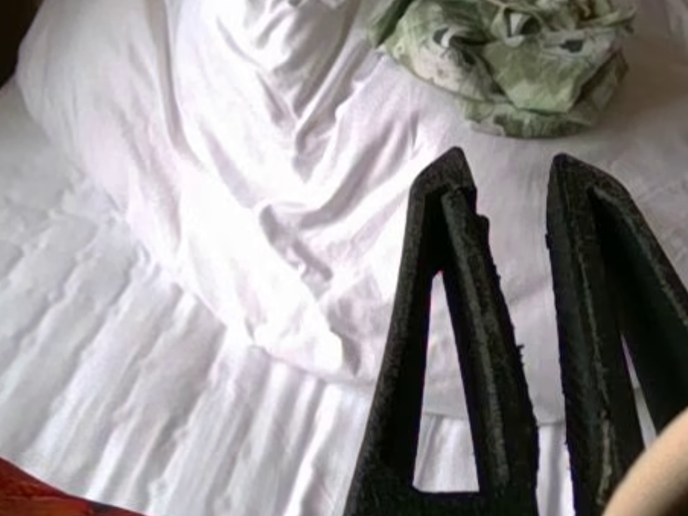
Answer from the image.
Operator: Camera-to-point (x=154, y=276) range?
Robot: Around 115.7cm.
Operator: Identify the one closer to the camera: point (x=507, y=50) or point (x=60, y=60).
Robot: Point (x=507, y=50).
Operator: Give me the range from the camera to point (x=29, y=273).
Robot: Around 114.7cm.
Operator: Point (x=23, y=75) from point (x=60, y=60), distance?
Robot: Around 10.3cm.
